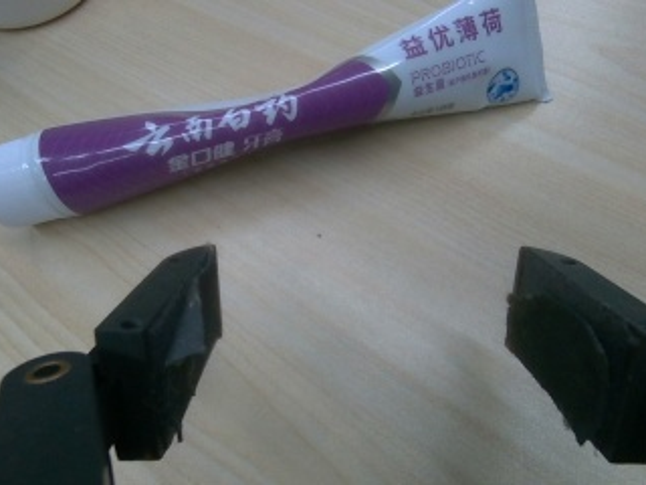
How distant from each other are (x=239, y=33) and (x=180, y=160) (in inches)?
3.73

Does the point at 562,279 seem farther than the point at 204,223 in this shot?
No

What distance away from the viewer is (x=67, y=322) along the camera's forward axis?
141 millimetres

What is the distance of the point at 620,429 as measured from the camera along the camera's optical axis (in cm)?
6.6

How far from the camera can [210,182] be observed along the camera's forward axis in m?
0.162

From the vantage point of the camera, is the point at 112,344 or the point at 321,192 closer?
the point at 112,344

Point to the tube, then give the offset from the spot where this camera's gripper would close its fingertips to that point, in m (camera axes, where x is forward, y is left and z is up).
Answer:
(241, 126), offset (0.024, 0.035, 0.043)

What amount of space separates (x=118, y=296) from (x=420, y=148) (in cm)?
11.7

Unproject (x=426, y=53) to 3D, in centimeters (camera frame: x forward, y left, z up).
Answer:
(14.5, -3.4, 6.2)

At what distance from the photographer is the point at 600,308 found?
0.226 ft

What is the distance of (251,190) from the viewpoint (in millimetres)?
159

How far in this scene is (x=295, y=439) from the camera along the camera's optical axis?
11.9cm

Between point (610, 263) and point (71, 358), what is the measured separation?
0.475 feet

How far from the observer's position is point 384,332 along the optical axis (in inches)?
5.15

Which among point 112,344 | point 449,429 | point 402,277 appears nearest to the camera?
point 112,344

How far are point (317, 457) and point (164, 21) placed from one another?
0.667 feet

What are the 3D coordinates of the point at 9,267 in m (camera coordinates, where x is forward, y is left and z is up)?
(0.153, 0.110, -0.009)

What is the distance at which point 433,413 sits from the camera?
0.119 metres
